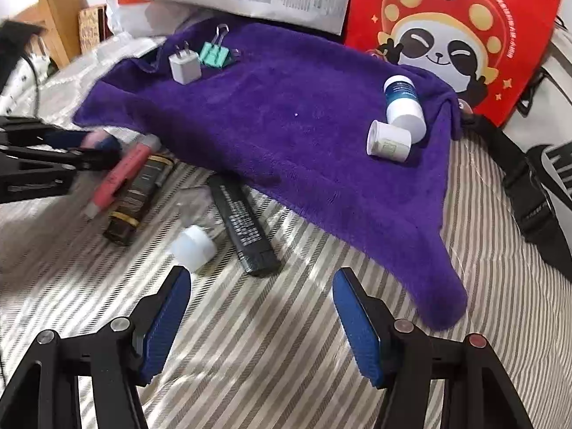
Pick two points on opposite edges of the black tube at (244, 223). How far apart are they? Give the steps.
True size ≈ 2.1 cm
Endpoints: (227, 232), (256, 218)
Size in the image = √((256 - 227)² + (232 - 218)²) = 32 px
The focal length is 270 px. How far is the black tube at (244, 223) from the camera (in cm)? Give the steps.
Distance = focal length × true size / size in the image = 270 × 2.1 / 32 = 17.7 cm
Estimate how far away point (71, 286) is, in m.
0.149
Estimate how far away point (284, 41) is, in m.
0.293
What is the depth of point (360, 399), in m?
0.116
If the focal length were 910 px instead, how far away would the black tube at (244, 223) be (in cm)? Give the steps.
Distance = focal length × true size / size in the image = 910 × 2.1 / 32 = 59.7 cm
